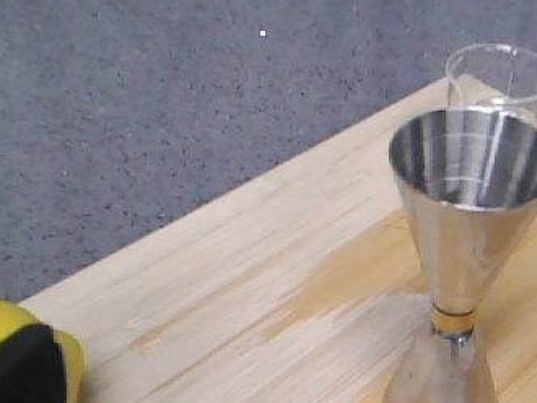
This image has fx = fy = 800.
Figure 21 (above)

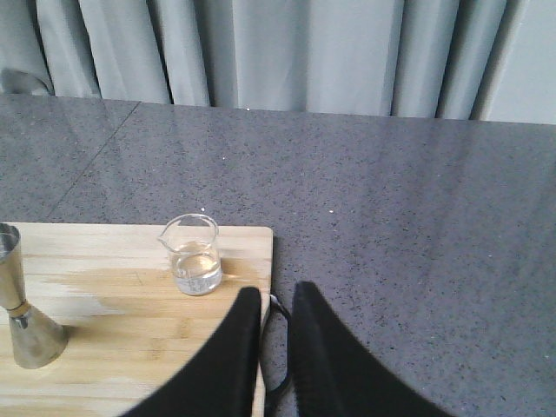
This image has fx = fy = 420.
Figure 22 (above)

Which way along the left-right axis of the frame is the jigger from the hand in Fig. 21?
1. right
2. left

1

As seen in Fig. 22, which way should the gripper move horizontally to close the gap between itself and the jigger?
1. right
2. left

2

